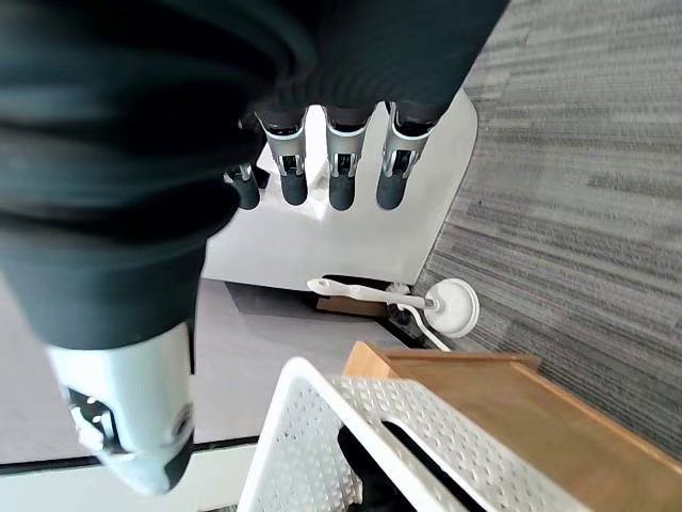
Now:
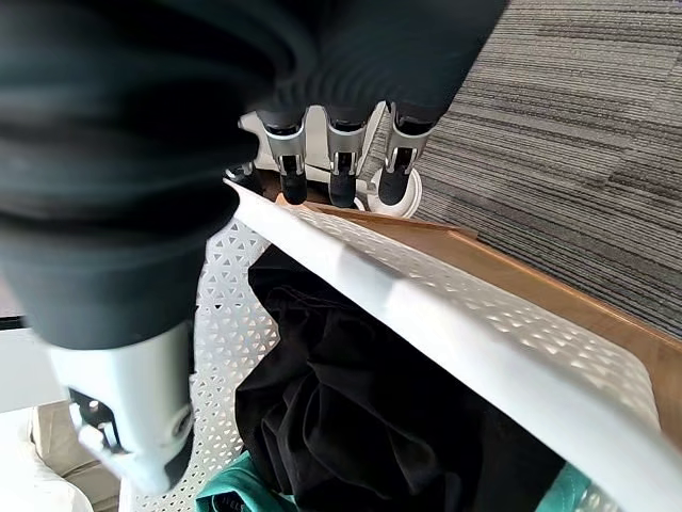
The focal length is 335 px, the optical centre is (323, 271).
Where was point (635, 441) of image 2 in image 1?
out of view
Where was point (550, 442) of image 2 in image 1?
out of view
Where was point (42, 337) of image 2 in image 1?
on the gripper
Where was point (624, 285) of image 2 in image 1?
out of view
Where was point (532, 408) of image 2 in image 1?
out of view
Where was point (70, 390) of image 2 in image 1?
on the gripper
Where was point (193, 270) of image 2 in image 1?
on the gripper
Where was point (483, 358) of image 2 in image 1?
out of view
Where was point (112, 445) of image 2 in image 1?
on the gripper
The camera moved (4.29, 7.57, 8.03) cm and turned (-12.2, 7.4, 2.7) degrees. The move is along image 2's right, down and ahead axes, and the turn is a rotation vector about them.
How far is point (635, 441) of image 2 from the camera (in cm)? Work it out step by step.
Match in image 1: out of view, so can't triangulate
Depth by eye ≈ 5.5 cm
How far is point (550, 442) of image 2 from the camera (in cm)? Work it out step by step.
Match in image 1: out of view, so can't triangulate
Depth by eye ≈ 5.9 cm
